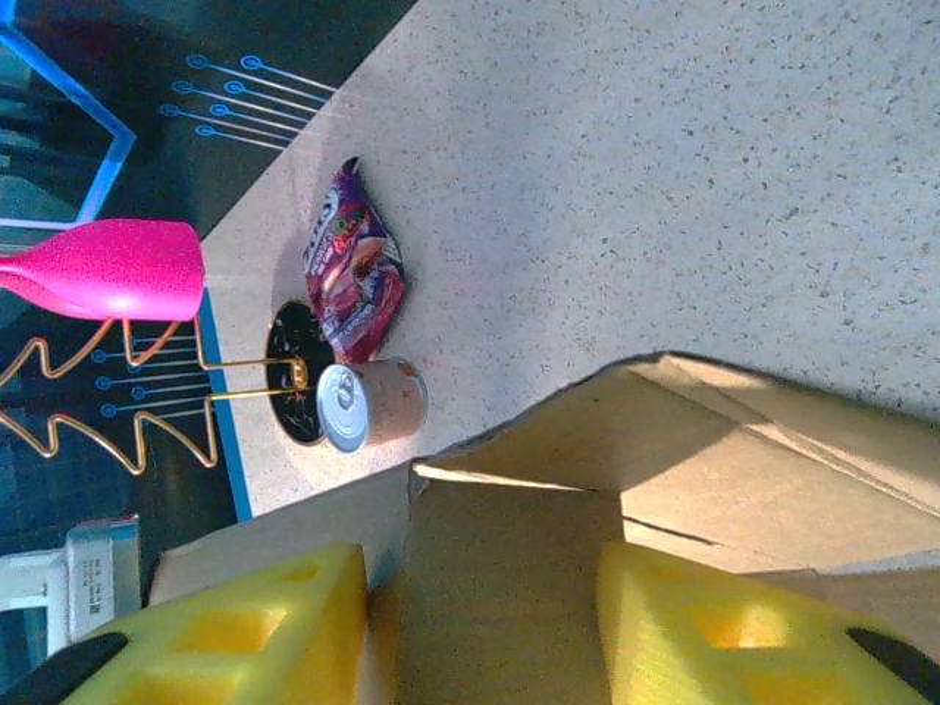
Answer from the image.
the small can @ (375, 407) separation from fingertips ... 37.4 cm.
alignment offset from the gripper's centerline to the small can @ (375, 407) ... Left: 8.0 cm and down: 16.6 cm.
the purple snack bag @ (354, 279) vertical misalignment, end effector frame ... Down: 8.5 cm.
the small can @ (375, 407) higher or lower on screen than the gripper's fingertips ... Higher.
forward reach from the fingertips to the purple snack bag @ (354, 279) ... 40.2 cm.
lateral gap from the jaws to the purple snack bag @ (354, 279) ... Left: 10.4 cm.
